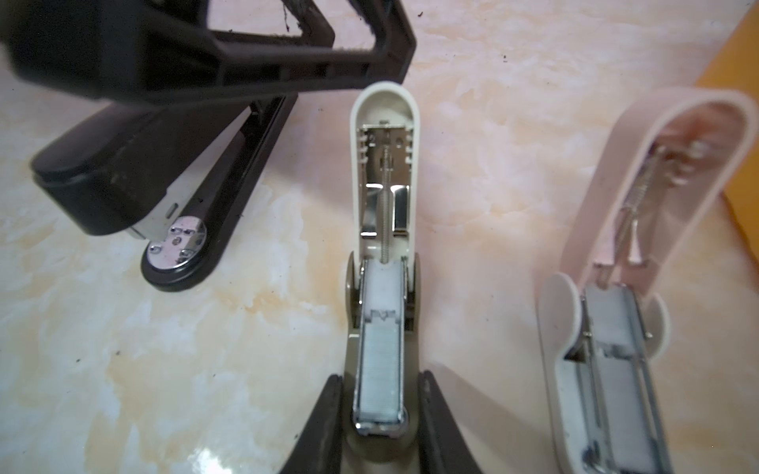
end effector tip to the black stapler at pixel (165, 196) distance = 11.2 cm
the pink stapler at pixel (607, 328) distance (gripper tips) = 7.9 cm
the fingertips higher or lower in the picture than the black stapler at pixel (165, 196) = lower
